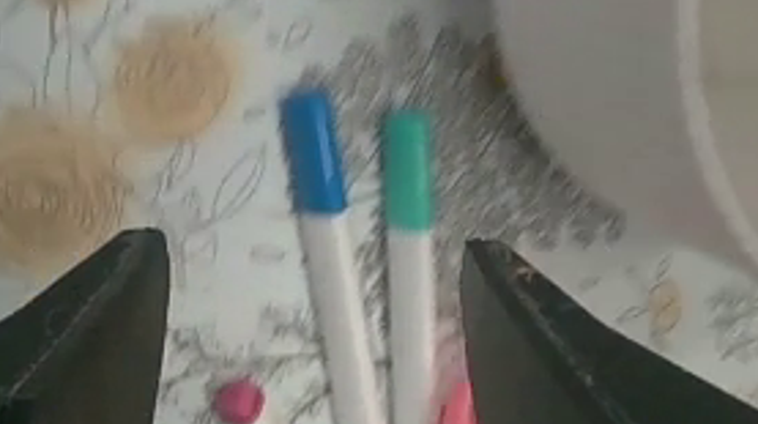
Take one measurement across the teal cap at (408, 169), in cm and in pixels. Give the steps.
True size ~ 3.0 cm
Opposite edges: (406, 110), (410, 227)
Size in pixels = sqrt((410 - 406)**2 + (227 - 110)**2) = 117 px
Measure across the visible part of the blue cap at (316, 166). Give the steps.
True size ~ 3.1 cm
Opposite edges: (303, 90), (324, 212)
Size in pixels = sqrt((324 - 303)**2 + (212 - 90)**2) = 124 px
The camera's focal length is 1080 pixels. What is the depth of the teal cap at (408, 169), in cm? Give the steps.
Depth = focal length * true size / size in pixels = 1080 * 3.0 / 117 = 27.7 cm
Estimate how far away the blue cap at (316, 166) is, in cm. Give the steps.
Depth = focal length * true size / size in pixels = 1080 * 3.1 / 124 = 27.0 cm
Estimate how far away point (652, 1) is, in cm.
19.5
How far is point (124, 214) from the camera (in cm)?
26.0
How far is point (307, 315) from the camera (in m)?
0.283
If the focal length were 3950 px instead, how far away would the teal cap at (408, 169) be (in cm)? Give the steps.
Depth = focal length * true size / size in pixels = 3950 * 3.0 / 117 = 101.3 cm
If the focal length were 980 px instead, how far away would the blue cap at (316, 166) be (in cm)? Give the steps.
Depth = focal length * true size / size in pixels = 980 * 3.1 / 124 = 24.5 cm
